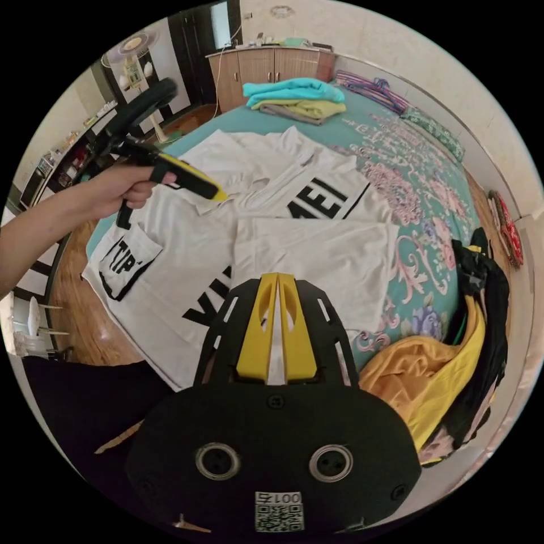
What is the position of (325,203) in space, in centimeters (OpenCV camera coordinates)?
(10.6, -15.0, 29.1)

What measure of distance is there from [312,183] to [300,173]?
4.7 cm

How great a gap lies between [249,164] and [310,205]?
0.194 meters

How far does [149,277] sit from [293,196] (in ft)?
0.988

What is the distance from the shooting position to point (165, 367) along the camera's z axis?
15.3cm

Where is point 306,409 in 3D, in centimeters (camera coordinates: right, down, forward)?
(1.1, 4.4, 4.1)

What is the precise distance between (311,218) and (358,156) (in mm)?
423

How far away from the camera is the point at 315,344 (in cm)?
6.8

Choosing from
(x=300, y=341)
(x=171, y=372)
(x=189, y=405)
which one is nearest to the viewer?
(x=189, y=405)

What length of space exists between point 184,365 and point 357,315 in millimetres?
232

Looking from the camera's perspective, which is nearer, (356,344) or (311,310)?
(311,310)

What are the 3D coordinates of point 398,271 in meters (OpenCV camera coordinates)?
(0.228, -0.012, 0.235)

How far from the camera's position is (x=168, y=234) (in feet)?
0.820

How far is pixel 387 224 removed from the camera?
28.0cm

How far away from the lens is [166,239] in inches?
9.67

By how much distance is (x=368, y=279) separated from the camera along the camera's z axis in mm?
222

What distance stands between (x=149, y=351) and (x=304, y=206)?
0.347 m

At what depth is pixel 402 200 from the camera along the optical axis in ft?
1.095

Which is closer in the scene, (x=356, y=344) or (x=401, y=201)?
(x=356, y=344)

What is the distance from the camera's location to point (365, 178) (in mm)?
360

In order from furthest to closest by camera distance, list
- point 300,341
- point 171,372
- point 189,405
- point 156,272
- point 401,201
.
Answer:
point 401,201 > point 156,272 > point 171,372 > point 300,341 > point 189,405

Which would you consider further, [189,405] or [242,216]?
[242,216]

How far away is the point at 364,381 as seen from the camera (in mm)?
161
